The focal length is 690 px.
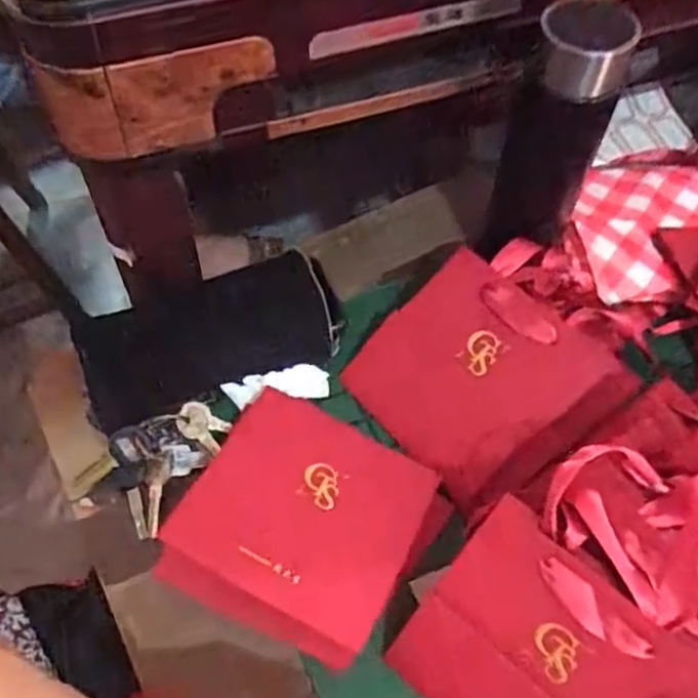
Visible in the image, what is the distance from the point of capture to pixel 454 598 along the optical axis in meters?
0.397

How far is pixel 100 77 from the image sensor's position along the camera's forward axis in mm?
411

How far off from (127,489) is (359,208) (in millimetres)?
308

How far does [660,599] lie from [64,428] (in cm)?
42.6

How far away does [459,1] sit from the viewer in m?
0.449

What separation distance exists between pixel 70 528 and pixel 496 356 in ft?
2.457

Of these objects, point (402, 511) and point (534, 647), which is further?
point (402, 511)

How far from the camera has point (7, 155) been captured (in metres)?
1.249

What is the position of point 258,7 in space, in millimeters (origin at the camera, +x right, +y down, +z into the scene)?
(-52, -193, 405)

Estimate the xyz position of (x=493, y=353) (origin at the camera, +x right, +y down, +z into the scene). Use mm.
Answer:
(102, 4, 500)

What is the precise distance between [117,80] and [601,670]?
1.405 feet

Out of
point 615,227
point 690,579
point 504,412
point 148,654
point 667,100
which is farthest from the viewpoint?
point 667,100

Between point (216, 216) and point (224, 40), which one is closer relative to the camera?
point (224, 40)

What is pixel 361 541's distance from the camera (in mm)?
431

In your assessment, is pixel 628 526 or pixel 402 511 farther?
pixel 402 511

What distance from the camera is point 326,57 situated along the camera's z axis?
1.469 feet

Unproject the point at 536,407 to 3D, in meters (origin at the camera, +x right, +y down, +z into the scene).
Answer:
(0.128, 0.041, 0.484)

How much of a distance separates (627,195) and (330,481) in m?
0.352

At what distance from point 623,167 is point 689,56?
0.412ft

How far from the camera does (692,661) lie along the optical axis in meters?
0.344

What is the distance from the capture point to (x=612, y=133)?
0.695 metres

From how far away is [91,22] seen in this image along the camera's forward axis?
0.386 m

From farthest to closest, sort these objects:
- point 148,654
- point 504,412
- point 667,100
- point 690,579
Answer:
point 667,100 > point 504,412 > point 148,654 > point 690,579
